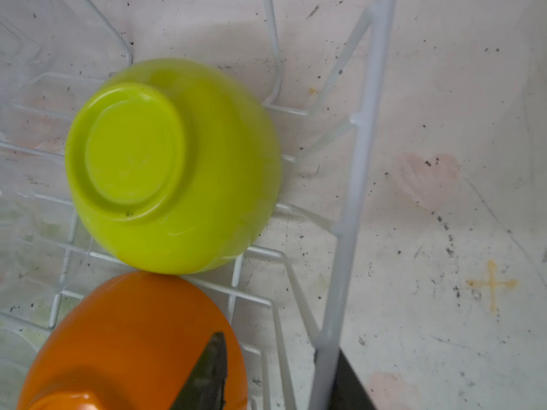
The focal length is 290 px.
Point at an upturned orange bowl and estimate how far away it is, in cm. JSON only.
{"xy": [131, 347], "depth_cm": 12.8}
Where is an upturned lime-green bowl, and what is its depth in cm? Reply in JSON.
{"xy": [172, 166], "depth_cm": 11.4}
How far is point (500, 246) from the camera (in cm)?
16.8
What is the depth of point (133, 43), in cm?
21.6
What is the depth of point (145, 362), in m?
0.126
